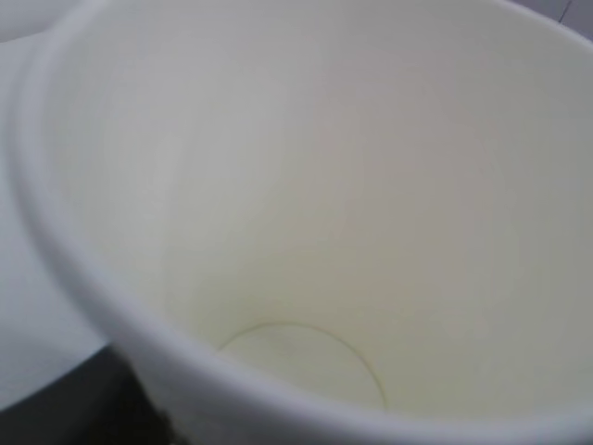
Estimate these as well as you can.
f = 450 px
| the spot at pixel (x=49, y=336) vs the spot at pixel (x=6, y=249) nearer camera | the spot at pixel (x=49, y=336) |
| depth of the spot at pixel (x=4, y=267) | 0.219 meters |
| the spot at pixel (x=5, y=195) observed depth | 0.258 meters |
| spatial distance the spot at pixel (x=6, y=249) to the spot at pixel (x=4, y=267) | 0.012 meters |
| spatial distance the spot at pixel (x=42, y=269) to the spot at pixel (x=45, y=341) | 0.043 meters |
